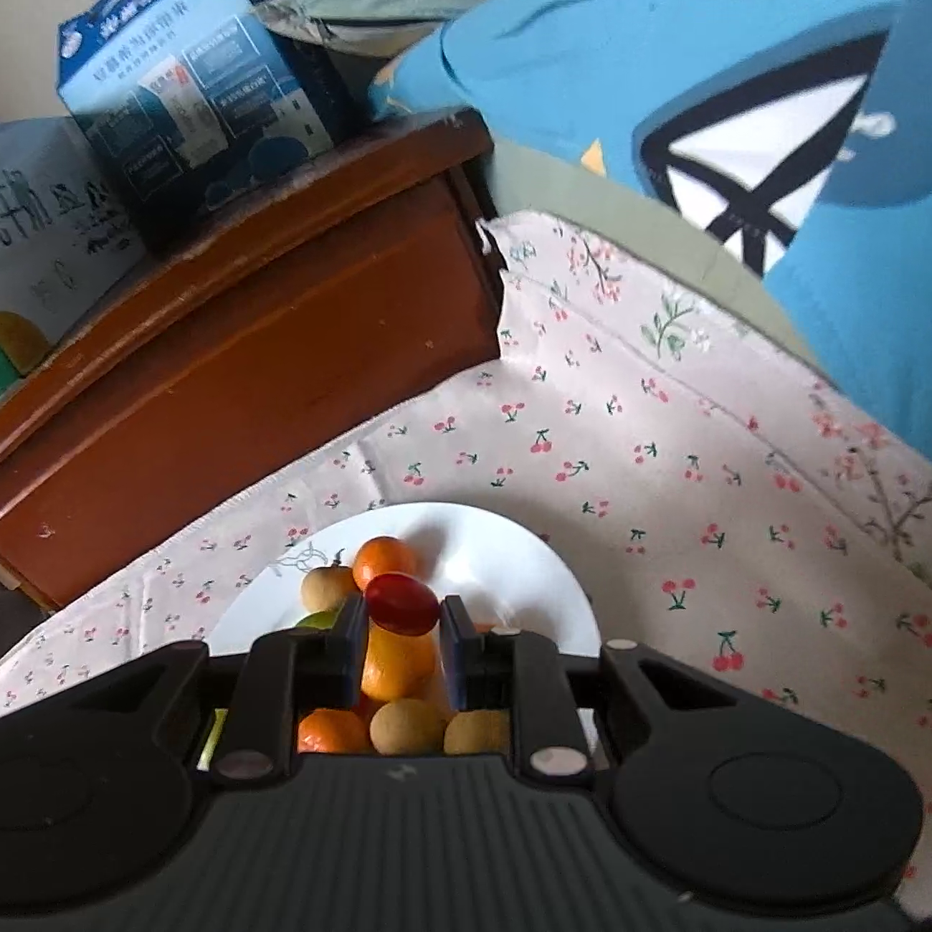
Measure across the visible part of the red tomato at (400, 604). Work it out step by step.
Physical size ≈ 1.6 cm
Edge pixels: (388, 630), (414, 578)
Size in pixels = √((414 − 388)² + (630 − 578)²) = 58 px
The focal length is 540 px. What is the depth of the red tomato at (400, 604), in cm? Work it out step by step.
Depth = focal length × physical size / size in pixels = 540 × 1.6 / 58 = 14.9 cm
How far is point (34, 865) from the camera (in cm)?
3.2
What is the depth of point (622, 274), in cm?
20.1
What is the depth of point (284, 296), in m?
0.298
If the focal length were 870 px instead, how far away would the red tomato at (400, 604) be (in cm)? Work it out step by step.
Depth = focal length × physical size / size in pixels = 870 × 1.6 / 58 = 24.0 cm
